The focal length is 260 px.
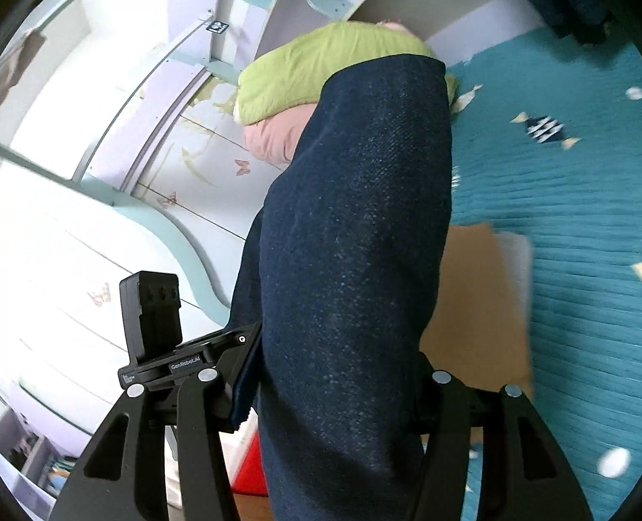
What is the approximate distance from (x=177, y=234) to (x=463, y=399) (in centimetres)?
123.0

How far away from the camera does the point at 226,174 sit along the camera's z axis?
1129mm

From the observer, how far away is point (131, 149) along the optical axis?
3.013 feet

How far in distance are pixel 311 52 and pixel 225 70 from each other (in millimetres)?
845

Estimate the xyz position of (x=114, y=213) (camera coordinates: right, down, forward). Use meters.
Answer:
(-0.982, -0.227, 0.905)

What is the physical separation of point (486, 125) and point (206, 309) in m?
1.28

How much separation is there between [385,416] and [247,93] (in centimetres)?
84.0

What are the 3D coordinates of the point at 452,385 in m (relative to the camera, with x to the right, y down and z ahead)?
(0.045, 0.042, 0.071)

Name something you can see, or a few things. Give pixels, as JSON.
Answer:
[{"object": "flat tan folded garment", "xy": [479, 308]}]

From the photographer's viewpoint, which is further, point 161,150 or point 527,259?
point 161,150

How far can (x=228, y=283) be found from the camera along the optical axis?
1.17m

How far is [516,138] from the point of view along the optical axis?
1.240 ft

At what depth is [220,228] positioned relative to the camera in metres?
1.15

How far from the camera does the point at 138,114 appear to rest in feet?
2.97

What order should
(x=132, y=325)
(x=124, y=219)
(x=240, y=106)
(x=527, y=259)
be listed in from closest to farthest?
(x=132, y=325)
(x=527, y=259)
(x=240, y=106)
(x=124, y=219)

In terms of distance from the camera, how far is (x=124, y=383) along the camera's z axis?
11.9cm

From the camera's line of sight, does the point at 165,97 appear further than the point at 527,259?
Yes

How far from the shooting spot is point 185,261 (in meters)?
1.07
